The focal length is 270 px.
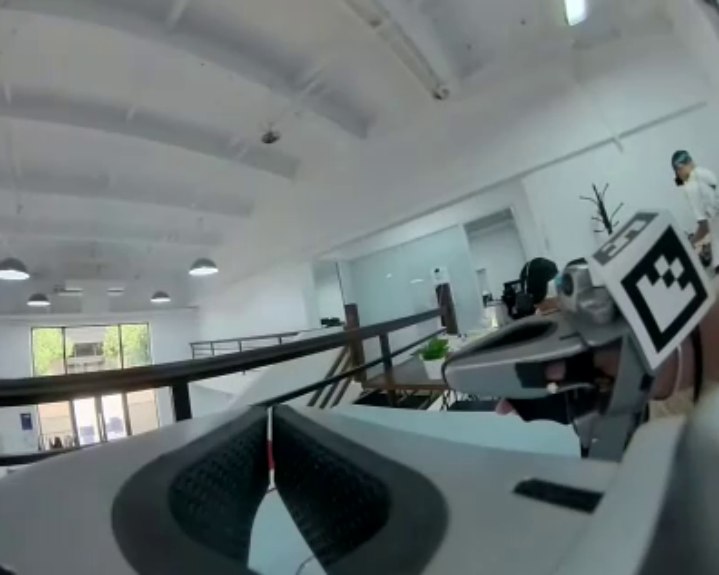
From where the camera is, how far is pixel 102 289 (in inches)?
163.25

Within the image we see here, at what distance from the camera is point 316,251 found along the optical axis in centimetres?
462.9

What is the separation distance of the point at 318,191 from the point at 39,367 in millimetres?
6592

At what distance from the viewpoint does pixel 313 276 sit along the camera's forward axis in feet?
17.633

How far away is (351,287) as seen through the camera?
20.693ft

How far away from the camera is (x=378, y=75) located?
2.988 metres

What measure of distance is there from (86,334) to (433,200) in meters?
6.847

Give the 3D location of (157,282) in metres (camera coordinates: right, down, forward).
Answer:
(-4.651, -0.103, 5.189)

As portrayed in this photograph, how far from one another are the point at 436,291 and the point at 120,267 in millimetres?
6185

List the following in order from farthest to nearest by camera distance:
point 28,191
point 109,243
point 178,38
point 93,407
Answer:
point 109,243
point 93,407
point 28,191
point 178,38

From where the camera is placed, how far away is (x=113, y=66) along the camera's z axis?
4.922 feet

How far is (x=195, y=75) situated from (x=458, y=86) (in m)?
3.222

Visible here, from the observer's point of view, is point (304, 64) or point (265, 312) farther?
point (265, 312)

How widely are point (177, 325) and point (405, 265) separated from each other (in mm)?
5215

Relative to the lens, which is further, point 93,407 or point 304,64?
point 93,407

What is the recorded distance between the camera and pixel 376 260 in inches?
241.87

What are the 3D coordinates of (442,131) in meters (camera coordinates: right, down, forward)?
(1.208, -2.059, 3.518)

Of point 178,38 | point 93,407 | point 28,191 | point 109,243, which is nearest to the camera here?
point 178,38

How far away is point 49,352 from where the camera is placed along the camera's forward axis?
3.096 metres

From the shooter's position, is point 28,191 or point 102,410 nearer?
point 28,191

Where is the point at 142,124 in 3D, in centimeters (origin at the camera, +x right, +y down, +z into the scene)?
(-258.4, -213.3, 237.8)

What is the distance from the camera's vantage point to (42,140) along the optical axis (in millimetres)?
1611

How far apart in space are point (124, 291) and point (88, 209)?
224.2 centimetres
